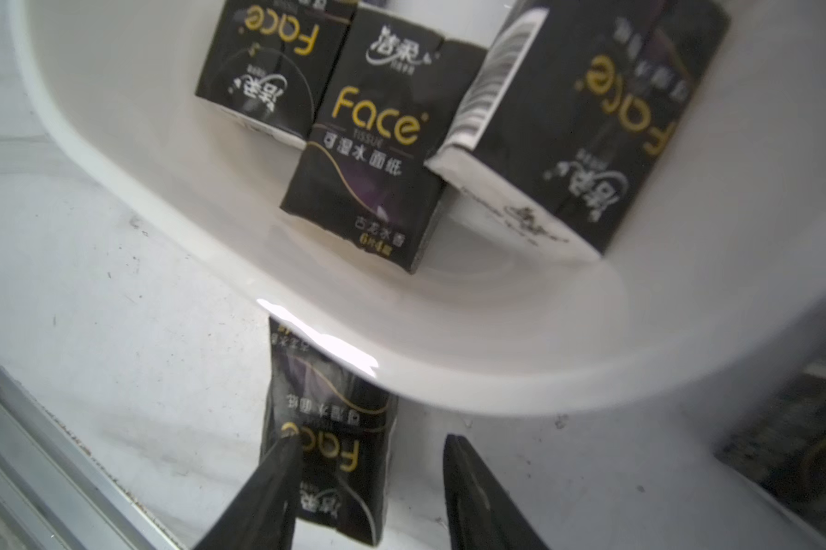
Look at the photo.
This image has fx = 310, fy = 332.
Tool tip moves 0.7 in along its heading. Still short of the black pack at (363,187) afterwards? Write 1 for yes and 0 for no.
1
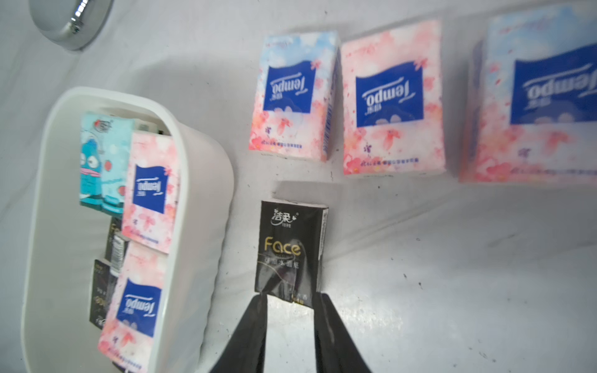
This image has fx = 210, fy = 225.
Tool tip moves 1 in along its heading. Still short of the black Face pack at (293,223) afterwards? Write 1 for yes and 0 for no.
1
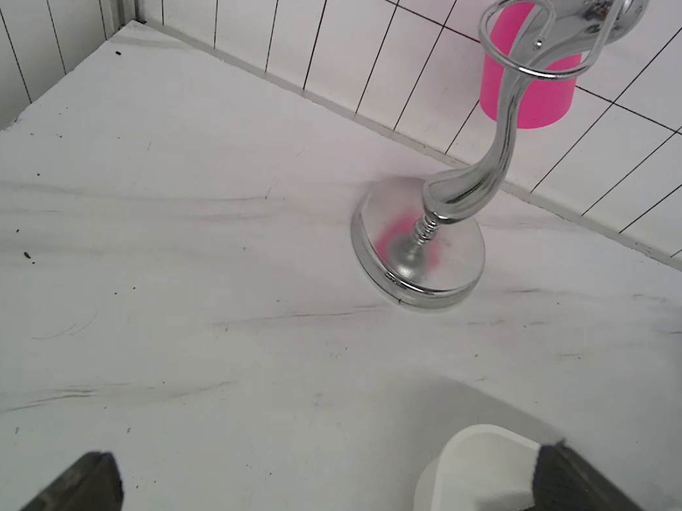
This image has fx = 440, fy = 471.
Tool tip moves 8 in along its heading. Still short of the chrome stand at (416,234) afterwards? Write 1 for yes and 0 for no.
1
